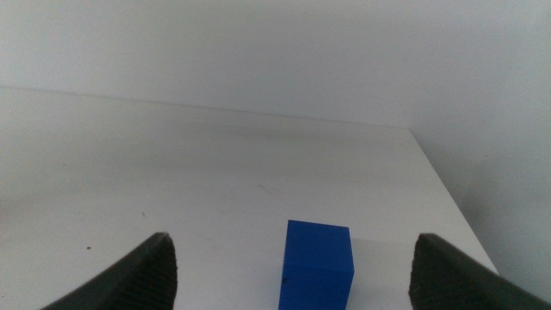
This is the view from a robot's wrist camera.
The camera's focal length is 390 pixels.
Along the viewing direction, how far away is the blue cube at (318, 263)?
About 266 millimetres

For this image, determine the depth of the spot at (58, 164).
About 453 millimetres

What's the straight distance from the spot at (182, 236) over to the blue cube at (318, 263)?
About 145 millimetres

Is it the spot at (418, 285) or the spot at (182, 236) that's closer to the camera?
The spot at (418, 285)

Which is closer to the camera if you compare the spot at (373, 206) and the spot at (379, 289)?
The spot at (379, 289)

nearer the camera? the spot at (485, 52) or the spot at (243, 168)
The spot at (243, 168)

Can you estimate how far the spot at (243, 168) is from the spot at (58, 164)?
About 214 millimetres

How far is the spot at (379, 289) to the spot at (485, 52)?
About 450 millimetres

